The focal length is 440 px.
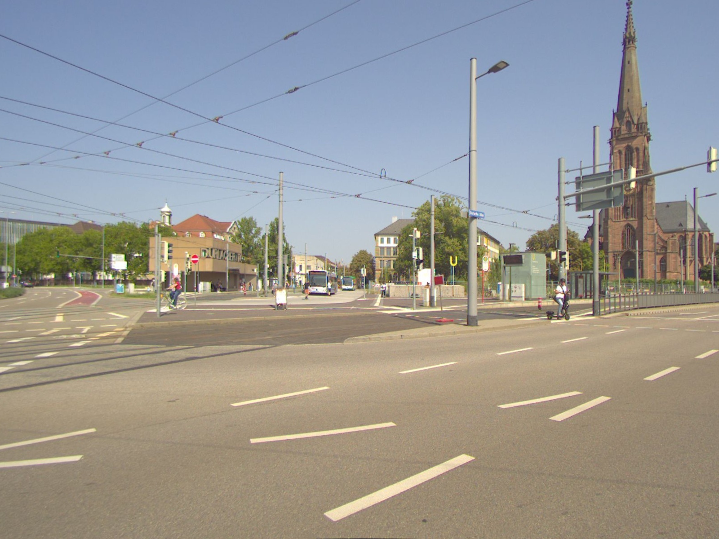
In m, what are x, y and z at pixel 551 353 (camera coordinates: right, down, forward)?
(3.92, 1.66, 8.96)

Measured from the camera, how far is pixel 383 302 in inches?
1142

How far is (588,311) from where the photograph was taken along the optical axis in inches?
873

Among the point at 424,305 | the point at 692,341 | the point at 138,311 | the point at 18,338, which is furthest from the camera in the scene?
the point at 424,305

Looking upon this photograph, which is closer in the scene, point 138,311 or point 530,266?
point 138,311

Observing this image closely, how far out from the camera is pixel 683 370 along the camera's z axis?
7101 millimetres

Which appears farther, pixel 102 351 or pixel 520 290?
pixel 520 290

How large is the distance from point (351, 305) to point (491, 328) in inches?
500

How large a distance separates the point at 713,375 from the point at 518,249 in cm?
3404

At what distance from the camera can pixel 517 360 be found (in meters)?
8.20

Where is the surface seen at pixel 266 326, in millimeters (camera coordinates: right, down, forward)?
(-3214, 1881, 15310)

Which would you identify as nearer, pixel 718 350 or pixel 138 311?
pixel 718 350

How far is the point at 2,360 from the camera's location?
8.62 m

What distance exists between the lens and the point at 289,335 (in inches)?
501

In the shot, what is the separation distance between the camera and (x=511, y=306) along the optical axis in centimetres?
2945

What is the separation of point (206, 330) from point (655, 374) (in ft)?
38.5

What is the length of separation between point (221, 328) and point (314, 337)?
3.79 meters

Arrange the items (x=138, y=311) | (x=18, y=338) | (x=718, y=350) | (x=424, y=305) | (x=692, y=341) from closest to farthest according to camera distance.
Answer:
(x=718, y=350), (x=692, y=341), (x=18, y=338), (x=138, y=311), (x=424, y=305)

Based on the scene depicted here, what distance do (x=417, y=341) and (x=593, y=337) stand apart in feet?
15.3

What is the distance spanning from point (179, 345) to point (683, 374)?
10116 mm

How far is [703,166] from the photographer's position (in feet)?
52.8

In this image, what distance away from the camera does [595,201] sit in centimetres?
1905

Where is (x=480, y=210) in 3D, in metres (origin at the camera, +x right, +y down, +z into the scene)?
(4.28, -2.00, 15.55)
